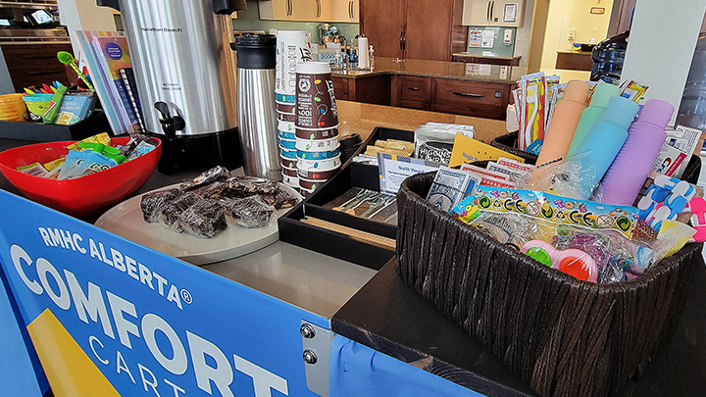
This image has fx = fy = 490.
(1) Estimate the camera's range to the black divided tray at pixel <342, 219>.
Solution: 0.917 m
